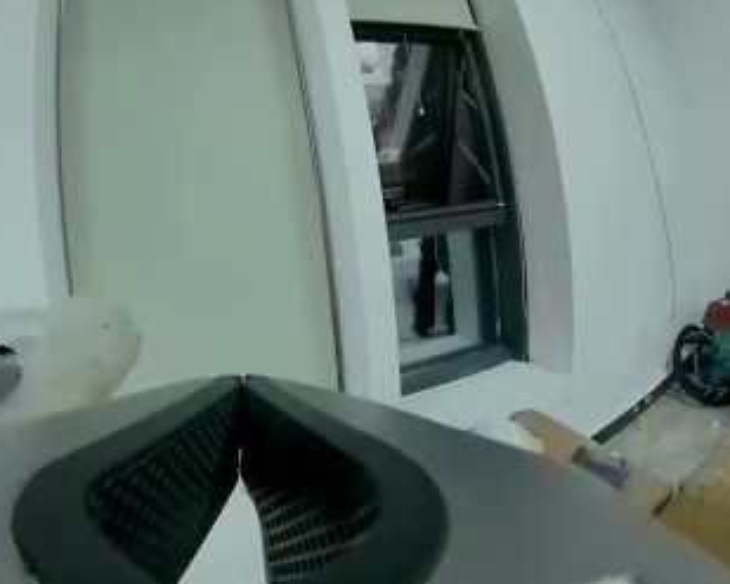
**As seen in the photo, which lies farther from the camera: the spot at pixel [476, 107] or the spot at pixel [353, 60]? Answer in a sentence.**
It's the spot at pixel [476, 107].

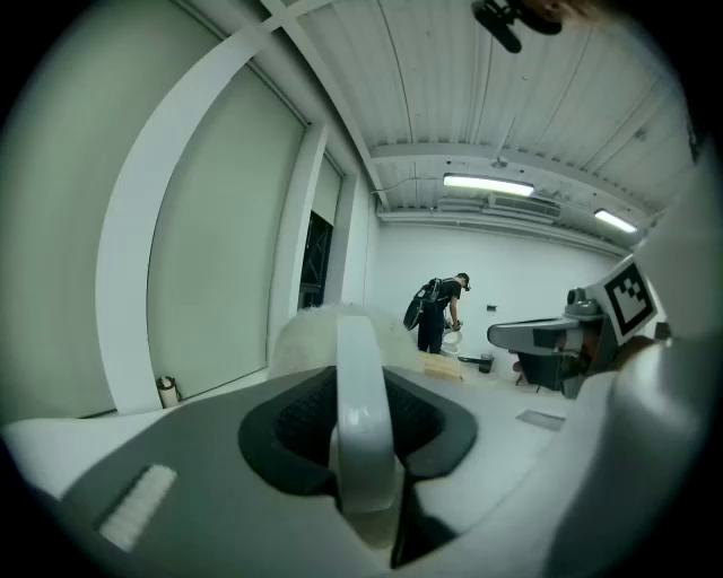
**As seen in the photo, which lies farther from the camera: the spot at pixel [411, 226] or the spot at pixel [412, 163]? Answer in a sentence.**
It's the spot at pixel [411, 226].

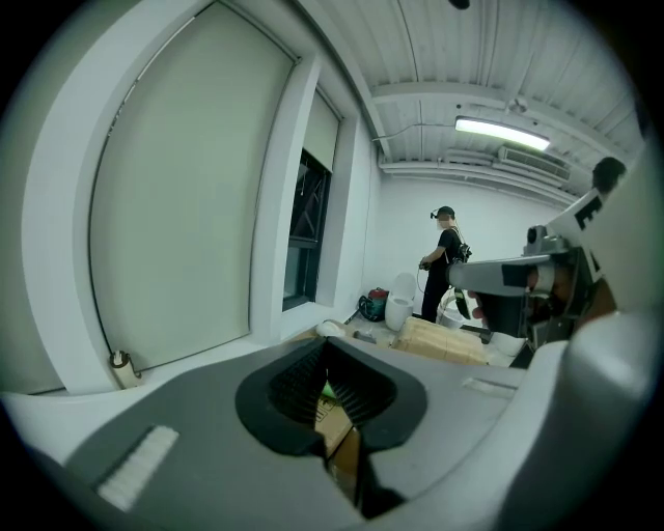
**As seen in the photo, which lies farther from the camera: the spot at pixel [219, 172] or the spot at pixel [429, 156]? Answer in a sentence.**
It's the spot at pixel [429, 156].

